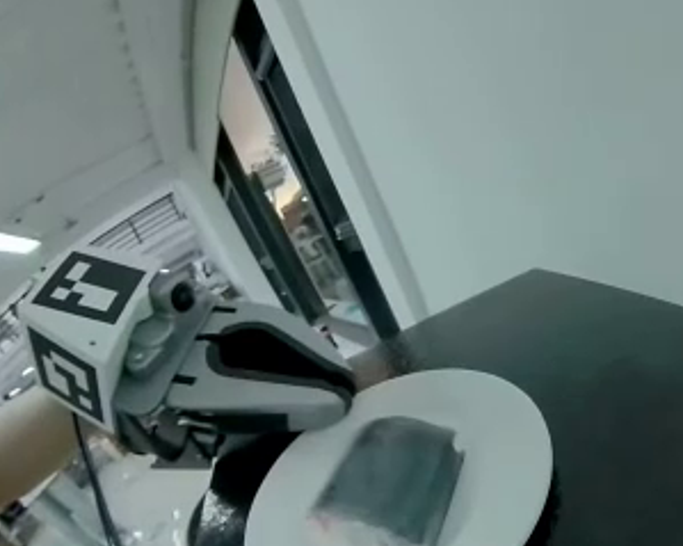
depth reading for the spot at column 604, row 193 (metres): 0.228
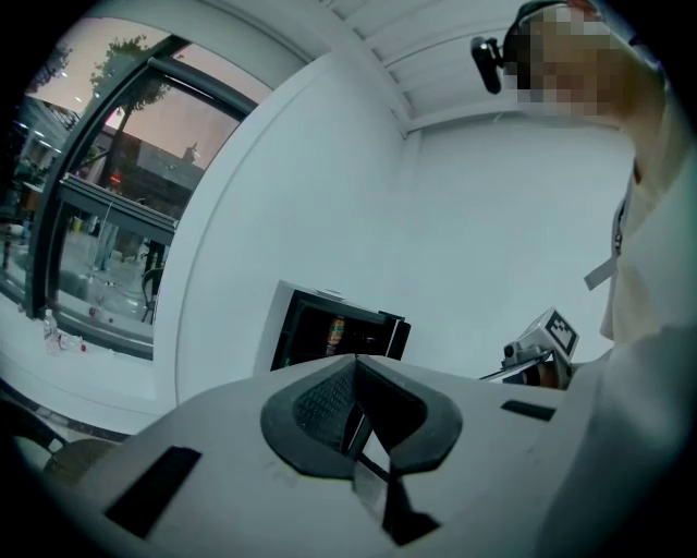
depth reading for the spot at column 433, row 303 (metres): 0.828
